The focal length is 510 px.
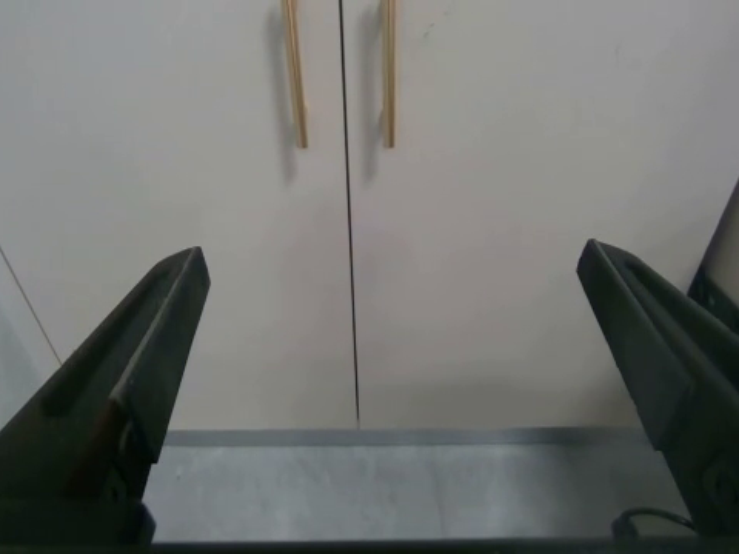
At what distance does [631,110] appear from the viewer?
467 millimetres

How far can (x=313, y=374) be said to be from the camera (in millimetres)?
668

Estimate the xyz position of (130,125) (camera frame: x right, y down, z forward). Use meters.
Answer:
(-0.227, -0.143, 0.469)

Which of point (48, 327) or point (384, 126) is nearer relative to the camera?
point (384, 126)

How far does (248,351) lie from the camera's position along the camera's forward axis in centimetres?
64.1

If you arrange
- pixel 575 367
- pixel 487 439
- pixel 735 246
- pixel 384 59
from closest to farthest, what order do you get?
pixel 384 59
pixel 735 246
pixel 575 367
pixel 487 439

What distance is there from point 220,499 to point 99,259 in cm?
42.5

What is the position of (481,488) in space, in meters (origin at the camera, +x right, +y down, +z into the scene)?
(0.173, 0.329, 0.778)

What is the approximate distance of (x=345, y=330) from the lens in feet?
2.043

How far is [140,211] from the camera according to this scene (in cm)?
52.1

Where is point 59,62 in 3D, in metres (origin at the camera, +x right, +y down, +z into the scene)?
(-0.274, -0.190, 0.435)

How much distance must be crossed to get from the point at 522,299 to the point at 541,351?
0.094m

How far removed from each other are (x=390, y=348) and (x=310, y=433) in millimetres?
249

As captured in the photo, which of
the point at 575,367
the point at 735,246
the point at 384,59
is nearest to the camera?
the point at 384,59

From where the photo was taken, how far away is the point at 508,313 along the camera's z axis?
24.00 inches

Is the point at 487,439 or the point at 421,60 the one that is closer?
the point at 421,60

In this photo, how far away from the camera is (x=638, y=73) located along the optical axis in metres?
0.448

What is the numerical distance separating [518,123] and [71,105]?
0.415 metres

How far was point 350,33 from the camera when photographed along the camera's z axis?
0.424 m

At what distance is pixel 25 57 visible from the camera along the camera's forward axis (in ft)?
1.423

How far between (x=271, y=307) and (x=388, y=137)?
10.01 inches

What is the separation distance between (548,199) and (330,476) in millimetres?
538
